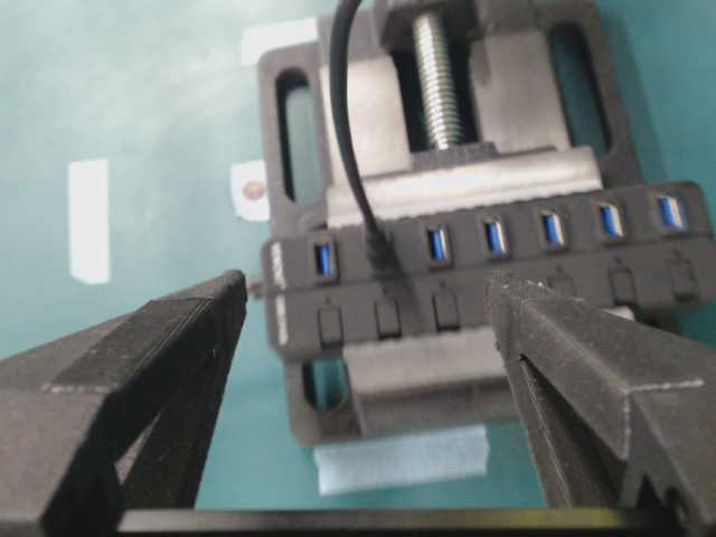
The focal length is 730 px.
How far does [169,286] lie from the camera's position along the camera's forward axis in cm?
33.2

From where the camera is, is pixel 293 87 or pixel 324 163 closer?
pixel 324 163

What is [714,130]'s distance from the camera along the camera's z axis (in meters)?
0.326

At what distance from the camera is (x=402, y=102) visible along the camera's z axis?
13.50 inches

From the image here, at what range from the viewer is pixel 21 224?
350 mm

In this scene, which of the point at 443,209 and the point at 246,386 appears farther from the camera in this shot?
the point at 246,386

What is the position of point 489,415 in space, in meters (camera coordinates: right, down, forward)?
(0.048, 0.048, 0.257)

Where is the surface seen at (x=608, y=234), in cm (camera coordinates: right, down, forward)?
(9.1, -1.6, 25.9)

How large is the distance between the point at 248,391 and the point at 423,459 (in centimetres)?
8.0

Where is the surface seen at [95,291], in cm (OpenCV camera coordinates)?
(-11.9, 0.6, 33.5)

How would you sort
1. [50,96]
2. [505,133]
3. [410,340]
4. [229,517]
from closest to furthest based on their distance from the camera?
[229,517], [410,340], [505,133], [50,96]

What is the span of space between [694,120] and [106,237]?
27.6 centimetres

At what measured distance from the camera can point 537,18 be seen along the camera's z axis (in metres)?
0.321

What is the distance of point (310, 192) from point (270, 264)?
0.267 feet

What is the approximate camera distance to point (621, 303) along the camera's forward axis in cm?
25.4

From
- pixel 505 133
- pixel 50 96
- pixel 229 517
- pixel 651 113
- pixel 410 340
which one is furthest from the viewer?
pixel 50 96

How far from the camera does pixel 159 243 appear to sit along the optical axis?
0.339m

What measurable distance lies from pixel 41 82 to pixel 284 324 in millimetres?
212

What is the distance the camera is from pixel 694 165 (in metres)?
0.322

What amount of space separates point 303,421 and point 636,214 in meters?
0.151

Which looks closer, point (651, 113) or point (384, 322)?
point (384, 322)

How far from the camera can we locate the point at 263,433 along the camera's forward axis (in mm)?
307

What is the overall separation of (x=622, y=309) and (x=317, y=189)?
151 millimetres
